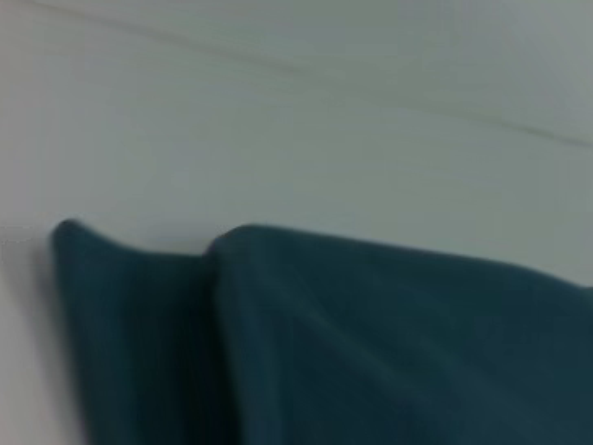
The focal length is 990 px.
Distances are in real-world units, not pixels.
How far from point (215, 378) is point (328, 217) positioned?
0.330ft

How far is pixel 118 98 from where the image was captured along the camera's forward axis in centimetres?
35.0

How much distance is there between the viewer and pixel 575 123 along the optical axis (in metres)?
0.53

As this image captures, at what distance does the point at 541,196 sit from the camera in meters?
0.45

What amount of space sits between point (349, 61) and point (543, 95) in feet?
0.45

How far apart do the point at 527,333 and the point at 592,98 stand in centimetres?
25.4

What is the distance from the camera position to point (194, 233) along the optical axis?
1.043ft

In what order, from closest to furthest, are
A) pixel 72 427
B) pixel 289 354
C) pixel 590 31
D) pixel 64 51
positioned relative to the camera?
1. pixel 72 427
2. pixel 289 354
3. pixel 64 51
4. pixel 590 31

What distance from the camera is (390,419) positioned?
29.9 cm

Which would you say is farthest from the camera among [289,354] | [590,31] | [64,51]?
[590,31]

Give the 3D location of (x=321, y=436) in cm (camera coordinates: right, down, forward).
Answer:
(0.7, 6.0, 28.0)

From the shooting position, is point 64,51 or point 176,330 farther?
point 64,51

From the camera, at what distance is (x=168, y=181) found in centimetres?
33.0

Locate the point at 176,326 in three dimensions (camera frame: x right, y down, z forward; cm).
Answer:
(-3.4, 3.0, 28.3)

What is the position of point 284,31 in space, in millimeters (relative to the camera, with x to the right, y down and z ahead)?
(-6, -86, 446)

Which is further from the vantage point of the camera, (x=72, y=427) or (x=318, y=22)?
(x=318, y=22)

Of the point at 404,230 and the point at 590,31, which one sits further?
the point at 590,31

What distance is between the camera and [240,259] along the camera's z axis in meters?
0.31

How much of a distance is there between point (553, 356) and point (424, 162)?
0.343 feet

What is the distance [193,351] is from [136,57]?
0.458ft

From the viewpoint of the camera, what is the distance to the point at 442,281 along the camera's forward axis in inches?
14.28

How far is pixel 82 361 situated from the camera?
0.853 feet

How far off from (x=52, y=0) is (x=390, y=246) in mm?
158
